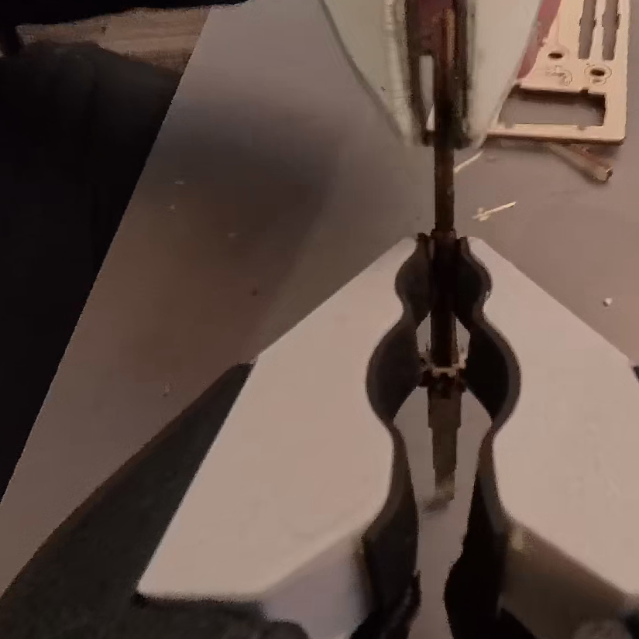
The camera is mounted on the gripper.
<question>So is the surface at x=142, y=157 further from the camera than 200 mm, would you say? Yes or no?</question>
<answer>Yes</answer>
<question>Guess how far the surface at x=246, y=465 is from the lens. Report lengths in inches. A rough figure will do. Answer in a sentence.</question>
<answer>The surface at x=246, y=465 sits 3 in from the camera.</answer>
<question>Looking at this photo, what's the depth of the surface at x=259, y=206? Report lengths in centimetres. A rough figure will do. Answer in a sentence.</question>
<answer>From where the picture was taken, the surface at x=259, y=206 is about 29 cm away.</answer>
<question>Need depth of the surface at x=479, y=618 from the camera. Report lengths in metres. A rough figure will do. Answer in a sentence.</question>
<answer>The distance between the lens and the surface at x=479, y=618 is 0.17 m.</answer>
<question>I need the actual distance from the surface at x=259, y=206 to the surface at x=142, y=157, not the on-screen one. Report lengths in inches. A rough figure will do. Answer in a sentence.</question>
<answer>The real-world distance between the surface at x=259, y=206 and the surface at x=142, y=157 is approximately 3 in.</answer>
